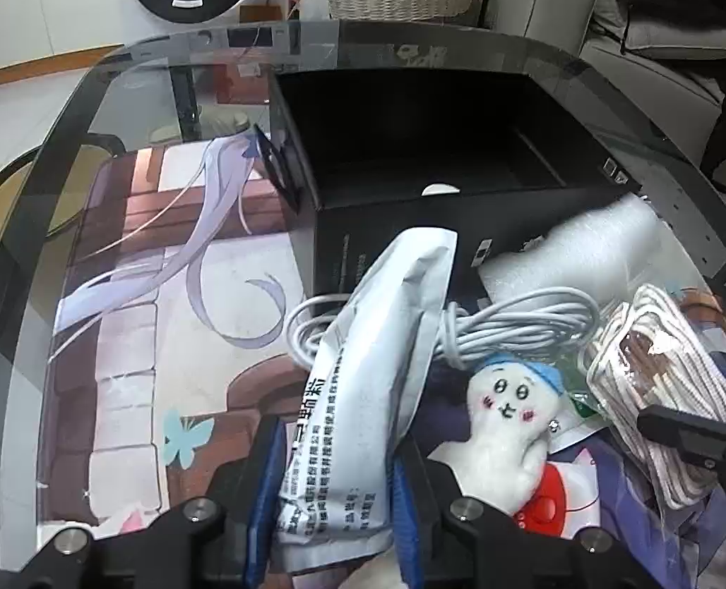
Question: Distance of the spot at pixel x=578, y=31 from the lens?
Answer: 36.5 in.

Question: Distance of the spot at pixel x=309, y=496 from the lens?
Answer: 3.4 in.

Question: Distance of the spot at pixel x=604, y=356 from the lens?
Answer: 6.6 in.

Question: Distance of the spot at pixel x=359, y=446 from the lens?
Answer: 3.6 in.

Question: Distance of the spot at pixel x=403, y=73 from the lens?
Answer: 9.1 in.

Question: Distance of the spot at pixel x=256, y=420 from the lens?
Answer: 6.8 in.

